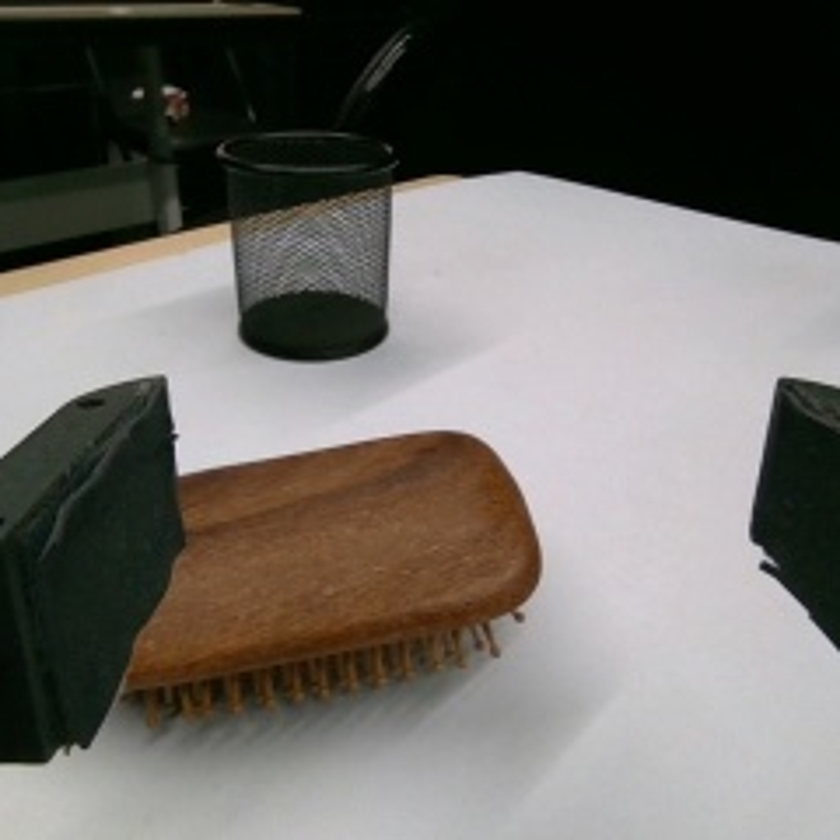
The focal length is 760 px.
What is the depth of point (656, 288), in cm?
50.4
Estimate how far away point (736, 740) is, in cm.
21.0
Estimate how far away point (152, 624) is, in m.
0.190
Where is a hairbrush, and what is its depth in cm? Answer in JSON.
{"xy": [344, 554], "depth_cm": 20.0}
